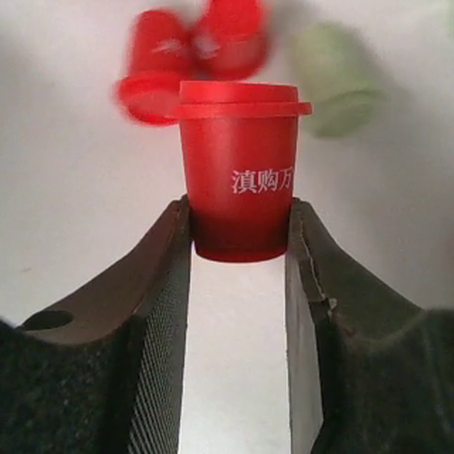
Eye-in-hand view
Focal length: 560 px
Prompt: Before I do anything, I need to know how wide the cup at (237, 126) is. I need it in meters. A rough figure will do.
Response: 0.03

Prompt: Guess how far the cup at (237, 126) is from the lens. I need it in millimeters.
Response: 122

